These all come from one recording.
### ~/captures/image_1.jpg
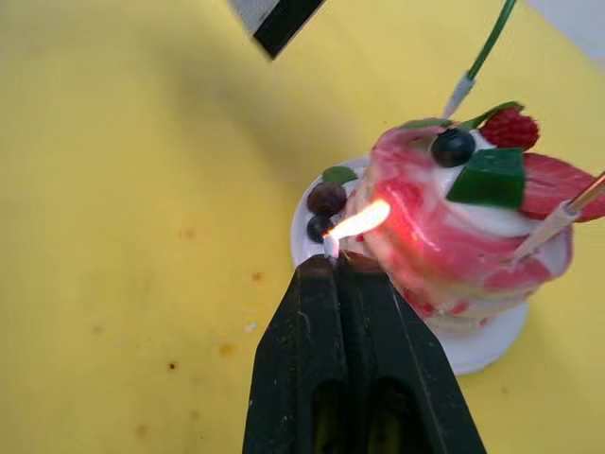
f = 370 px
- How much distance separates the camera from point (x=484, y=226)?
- approximately 0.12 metres
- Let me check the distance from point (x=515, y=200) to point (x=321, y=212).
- approximately 0.08 metres
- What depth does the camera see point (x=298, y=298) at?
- approximately 0.07 metres
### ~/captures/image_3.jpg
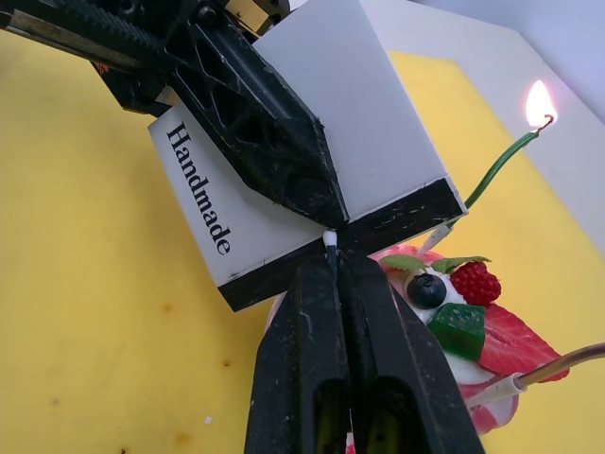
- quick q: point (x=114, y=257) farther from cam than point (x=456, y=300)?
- yes
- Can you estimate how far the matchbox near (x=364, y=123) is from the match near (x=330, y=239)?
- approximately 0.04 metres
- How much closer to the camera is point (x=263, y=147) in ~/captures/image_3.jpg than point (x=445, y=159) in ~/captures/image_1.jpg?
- 0.02 metres
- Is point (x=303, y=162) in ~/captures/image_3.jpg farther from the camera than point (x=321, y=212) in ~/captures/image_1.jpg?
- no
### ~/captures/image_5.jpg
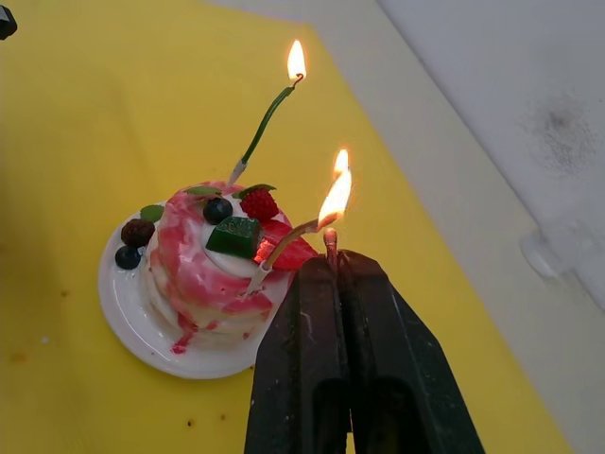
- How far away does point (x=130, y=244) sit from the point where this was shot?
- approximately 0.22 metres
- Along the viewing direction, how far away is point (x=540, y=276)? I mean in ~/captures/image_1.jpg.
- approximately 0.12 metres
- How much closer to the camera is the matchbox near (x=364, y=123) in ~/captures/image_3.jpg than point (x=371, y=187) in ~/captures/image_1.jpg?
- 0.03 metres
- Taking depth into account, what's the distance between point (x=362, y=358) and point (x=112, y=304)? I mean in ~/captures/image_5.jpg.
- approximately 0.18 metres
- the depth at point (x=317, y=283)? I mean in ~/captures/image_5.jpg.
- approximately 0.08 metres
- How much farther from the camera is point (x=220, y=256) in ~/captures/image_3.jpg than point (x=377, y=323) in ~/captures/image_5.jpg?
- 0.06 metres
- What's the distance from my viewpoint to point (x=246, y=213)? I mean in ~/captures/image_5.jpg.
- approximately 0.19 metres
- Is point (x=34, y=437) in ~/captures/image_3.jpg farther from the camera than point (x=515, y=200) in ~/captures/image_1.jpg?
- yes
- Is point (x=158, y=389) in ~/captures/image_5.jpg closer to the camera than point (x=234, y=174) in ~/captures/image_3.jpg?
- no
